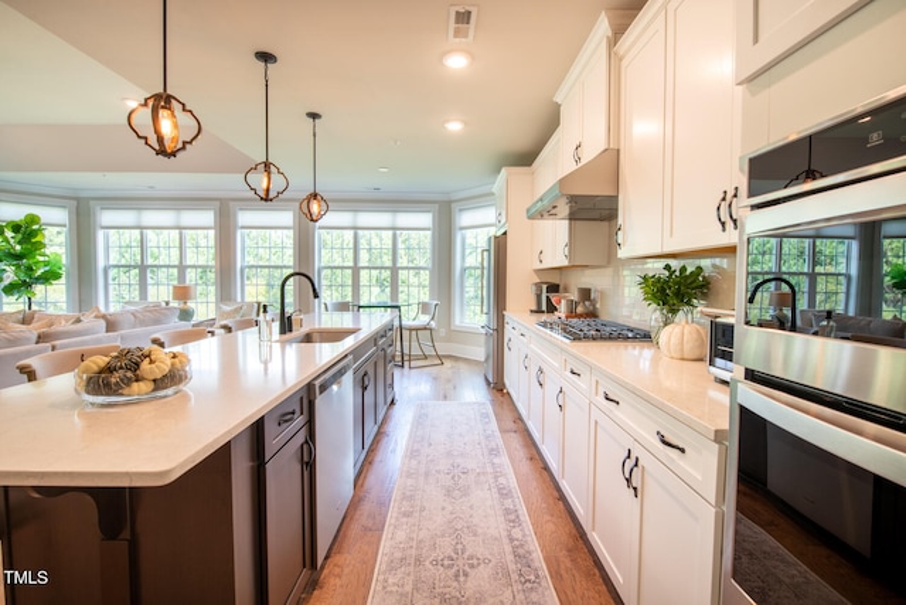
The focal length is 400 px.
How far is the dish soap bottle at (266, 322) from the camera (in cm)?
226.8
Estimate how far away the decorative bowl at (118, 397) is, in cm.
111.7
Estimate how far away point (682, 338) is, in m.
1.719
